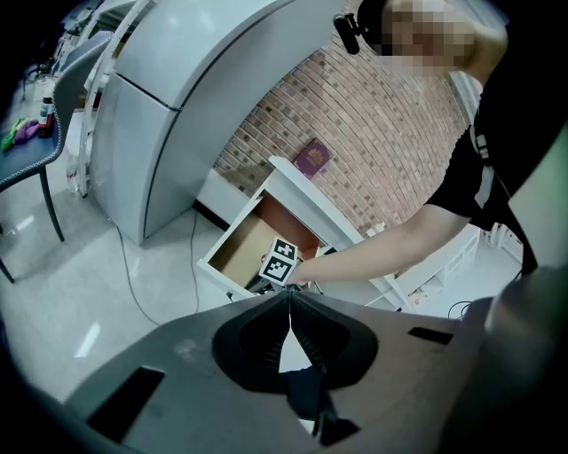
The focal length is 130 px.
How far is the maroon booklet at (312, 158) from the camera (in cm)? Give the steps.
Real span ~ 15.3 cm
Endpoints: (303, 149), (321, 167)
Span in pixels = sqrt((321 - 303)**2 + (167 - 149)**2) = 25 px
Distance = focal length * real span / span in pixels = 130 * 15.3 / 25 = 79.6 cm
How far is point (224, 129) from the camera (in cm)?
55.4
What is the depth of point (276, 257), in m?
0.28
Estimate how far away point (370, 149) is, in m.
0.75
